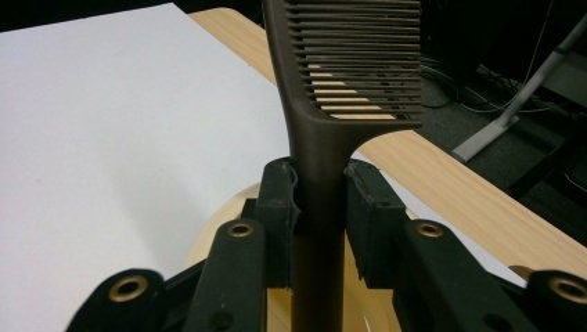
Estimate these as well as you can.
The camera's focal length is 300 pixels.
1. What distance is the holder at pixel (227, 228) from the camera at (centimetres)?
7.2 centimetres
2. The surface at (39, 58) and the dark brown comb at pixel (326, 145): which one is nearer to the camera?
The dark brown comb at pixel (326, 145)
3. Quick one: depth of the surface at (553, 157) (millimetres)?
720 millimetres
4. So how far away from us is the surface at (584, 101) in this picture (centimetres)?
110.2 centimetres
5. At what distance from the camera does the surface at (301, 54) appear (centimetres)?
9.3 centimetres
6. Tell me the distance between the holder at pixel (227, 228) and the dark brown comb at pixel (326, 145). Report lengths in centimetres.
3.9 centimetres
